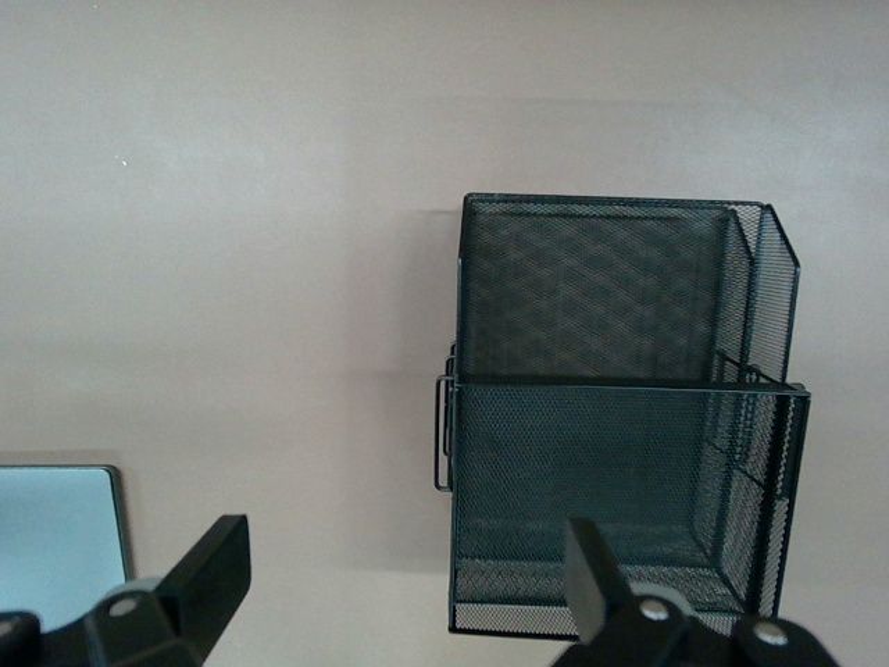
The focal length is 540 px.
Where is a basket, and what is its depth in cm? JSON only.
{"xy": [553, 424], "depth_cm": 53.2}
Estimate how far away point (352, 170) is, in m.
0.50
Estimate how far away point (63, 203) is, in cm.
51.4
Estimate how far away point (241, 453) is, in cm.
55.4
